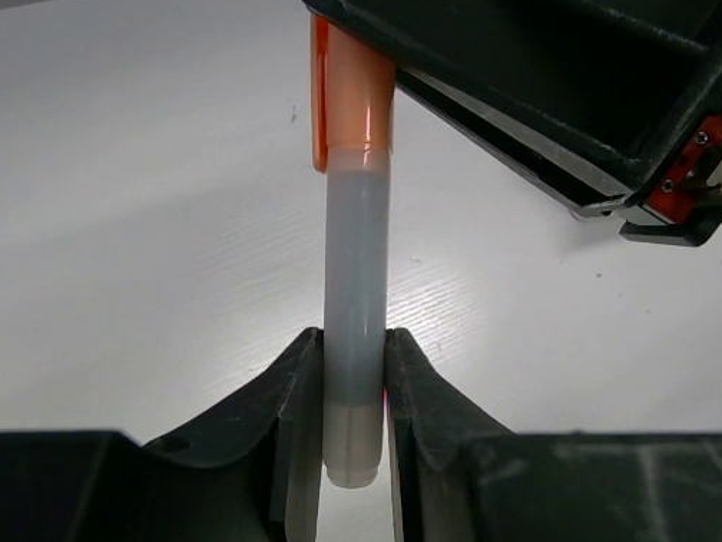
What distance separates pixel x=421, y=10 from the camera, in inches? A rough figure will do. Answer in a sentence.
Pixel x=421, y=10 lies at roughly 4 inches from the camera.
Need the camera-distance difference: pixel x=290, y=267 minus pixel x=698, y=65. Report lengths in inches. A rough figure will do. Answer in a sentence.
Relative to the camera, pixel x=290, y=267 is deeper than pixel x=698, y=65 by 12 inches.
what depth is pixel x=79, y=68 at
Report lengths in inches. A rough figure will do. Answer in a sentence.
The camera's distance to pixel x=79, y=68 comes out to 18 inches.
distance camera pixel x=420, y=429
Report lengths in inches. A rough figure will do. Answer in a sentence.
Pixel x=420, y=429 lies at roughly 3 inches from the camera.
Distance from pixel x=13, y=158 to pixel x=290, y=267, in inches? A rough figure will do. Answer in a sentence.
As the crow flies, pixel x=290, y=267 to pixel x=13, y=158 is 8 inches.
